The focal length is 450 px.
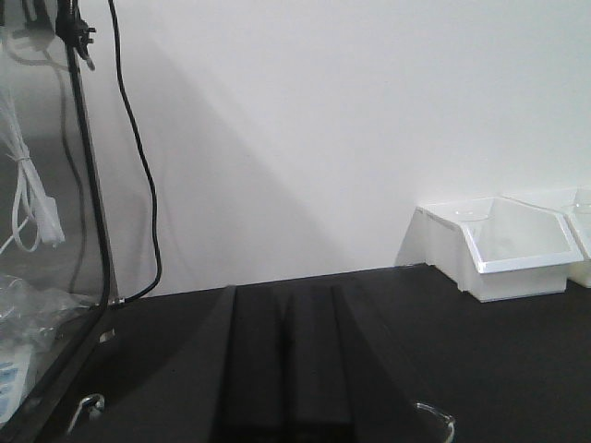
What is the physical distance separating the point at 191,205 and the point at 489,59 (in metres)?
0.597

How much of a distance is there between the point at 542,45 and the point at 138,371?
2.796ft

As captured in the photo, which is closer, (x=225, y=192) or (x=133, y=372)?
(x=133, y=372)

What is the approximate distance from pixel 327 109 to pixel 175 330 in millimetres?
452

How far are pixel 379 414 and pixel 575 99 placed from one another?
96.2 centimetres

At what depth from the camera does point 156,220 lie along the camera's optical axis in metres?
0.821

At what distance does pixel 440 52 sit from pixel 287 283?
1.632 ft

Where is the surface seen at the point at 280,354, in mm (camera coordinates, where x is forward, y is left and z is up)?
(86, 1, -29)

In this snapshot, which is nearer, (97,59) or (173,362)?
(173,362)

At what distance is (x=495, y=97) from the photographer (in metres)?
0.834

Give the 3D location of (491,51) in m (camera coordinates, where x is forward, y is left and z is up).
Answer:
(0.821, -0.371, 0.268)

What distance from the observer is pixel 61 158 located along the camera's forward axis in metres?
0.627

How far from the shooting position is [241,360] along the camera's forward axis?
0.085m

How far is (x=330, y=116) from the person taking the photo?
2.693ft

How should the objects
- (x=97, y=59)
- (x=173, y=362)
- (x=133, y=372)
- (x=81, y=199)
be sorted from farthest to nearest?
(x=97, y=59) → (x=81, y=199) → (x=133, y=372) → (x=173, y=362)

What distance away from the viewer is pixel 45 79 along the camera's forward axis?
2.015 ft

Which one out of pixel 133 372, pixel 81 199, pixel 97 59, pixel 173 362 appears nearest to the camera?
pixel 173 362

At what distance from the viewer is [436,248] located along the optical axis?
807 mm

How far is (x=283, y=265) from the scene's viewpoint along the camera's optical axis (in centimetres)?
85.2

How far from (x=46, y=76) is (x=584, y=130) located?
914mm

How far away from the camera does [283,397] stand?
0.248 feet

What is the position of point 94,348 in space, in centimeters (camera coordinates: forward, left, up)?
(60.6, 25.0, -19.5)
